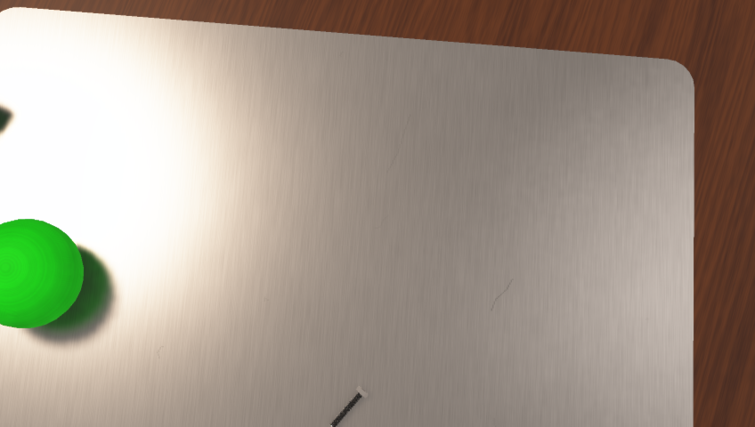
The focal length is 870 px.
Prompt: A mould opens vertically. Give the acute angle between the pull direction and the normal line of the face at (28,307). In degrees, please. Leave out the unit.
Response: 49

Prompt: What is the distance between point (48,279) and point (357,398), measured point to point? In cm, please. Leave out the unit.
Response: 17.1

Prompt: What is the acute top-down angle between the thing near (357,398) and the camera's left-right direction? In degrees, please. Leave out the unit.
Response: 48

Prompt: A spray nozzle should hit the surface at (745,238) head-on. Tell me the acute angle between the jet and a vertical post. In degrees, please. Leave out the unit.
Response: 0

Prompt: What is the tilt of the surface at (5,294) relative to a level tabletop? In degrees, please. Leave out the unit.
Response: 27

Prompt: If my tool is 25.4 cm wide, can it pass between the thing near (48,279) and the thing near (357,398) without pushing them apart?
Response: nope

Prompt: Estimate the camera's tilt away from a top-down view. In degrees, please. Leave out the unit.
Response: 10

